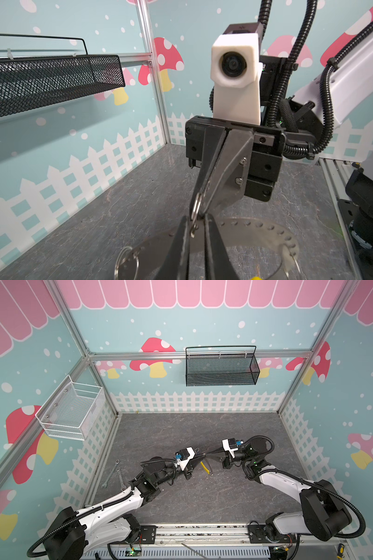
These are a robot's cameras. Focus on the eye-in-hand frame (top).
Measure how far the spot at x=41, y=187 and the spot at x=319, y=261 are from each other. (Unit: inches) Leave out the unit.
28.4
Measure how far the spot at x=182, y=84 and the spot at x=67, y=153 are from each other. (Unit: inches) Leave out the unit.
20.5
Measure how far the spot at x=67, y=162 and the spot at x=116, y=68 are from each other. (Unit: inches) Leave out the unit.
12.9
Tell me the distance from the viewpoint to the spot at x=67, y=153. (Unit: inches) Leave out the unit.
21.1
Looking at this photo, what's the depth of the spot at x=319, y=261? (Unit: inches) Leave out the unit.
12.0
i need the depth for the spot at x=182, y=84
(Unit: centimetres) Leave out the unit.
75.6
